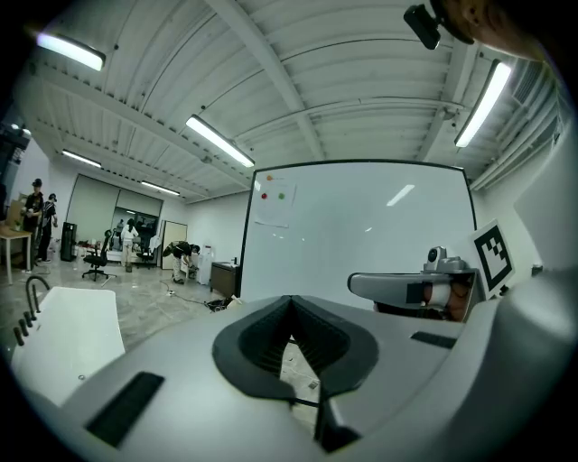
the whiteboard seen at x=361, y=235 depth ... 1.7 feet
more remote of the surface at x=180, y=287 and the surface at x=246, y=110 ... the surface at x=180, y=287
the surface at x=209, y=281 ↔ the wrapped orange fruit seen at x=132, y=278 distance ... not in this picture
